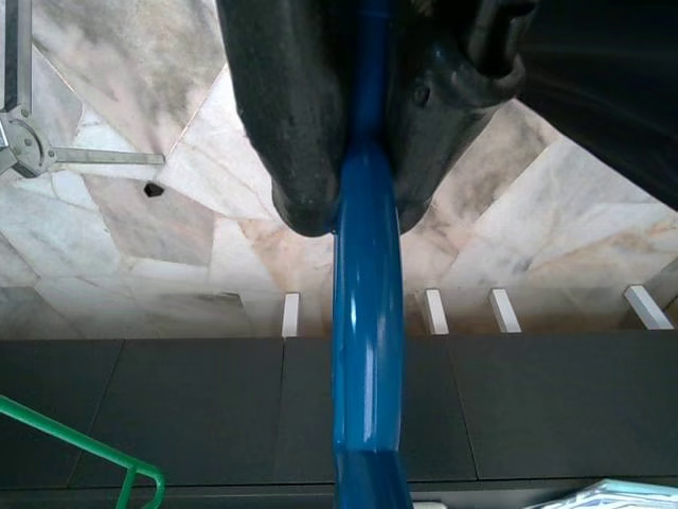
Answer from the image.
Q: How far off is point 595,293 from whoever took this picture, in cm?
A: About 124.7 centimetres.
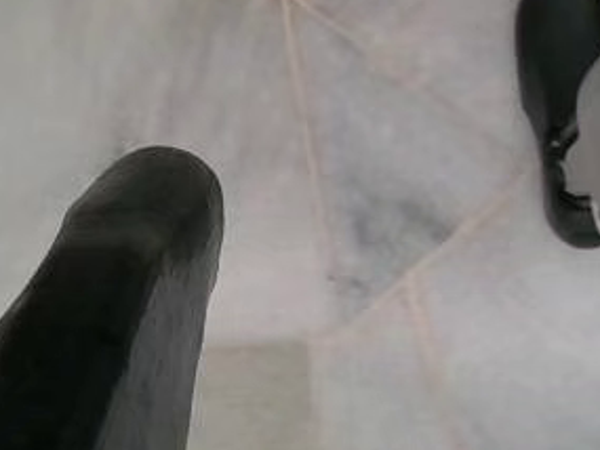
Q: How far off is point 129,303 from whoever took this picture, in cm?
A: About 7.2 centimetres.
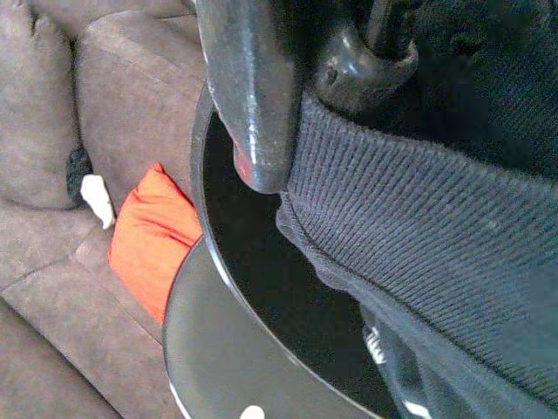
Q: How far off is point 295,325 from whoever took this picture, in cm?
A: About 26.6 centimetres.
